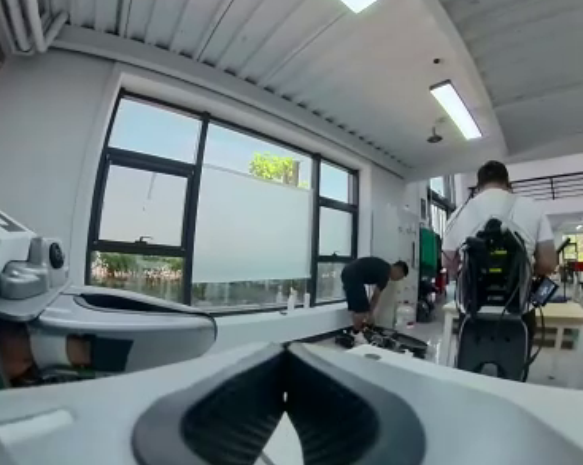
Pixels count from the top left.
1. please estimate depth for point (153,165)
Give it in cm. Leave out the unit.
210.6
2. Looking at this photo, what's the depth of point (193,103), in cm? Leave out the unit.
223.5
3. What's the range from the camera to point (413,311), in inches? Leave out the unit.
123.4
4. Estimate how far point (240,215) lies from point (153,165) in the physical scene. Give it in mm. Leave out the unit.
1085
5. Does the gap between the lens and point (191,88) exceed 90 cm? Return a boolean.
true
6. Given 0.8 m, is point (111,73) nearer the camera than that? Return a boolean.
false
